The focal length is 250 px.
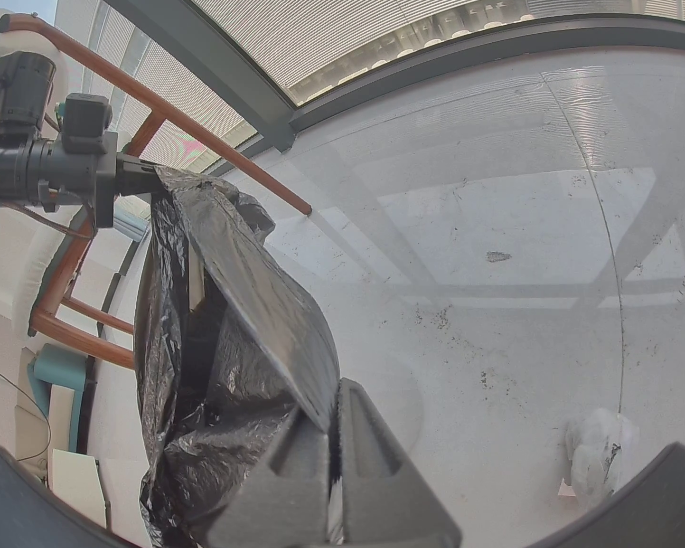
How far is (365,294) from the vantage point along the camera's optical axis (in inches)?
16.35

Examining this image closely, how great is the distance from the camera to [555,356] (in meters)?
0.23

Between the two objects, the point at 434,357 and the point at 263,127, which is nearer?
the point at 434,357

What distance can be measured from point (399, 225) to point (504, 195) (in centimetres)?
18.3

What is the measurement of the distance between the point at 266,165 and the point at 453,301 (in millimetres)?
842

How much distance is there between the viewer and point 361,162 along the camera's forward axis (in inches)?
21.85

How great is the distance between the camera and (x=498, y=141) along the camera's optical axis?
365 millimetres

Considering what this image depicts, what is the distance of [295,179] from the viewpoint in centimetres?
69.3

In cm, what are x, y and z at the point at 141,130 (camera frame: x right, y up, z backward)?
(-34.5, 24.0, -30.4)

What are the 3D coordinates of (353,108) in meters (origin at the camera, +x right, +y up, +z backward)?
(0.036, 0.517, -0.676)

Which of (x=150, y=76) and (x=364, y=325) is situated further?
(x=150, y=76)

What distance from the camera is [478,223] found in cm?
34.4

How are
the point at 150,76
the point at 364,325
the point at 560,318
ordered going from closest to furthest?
the point at 560,318, the point at 364,325, the point at 150,76

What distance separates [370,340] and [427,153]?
378 mm

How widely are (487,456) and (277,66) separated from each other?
108.6 centimetres

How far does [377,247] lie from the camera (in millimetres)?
438

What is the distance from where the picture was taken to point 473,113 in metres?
0.42

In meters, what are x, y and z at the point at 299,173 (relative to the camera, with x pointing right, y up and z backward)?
(-0.131, 0.303, -0.699)

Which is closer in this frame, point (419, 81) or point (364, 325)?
point (364, 325)

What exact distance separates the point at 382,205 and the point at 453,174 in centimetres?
14.5

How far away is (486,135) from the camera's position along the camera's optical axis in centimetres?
38.4

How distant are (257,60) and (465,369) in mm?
1022

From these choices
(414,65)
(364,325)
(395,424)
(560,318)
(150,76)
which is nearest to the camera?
(560,318)
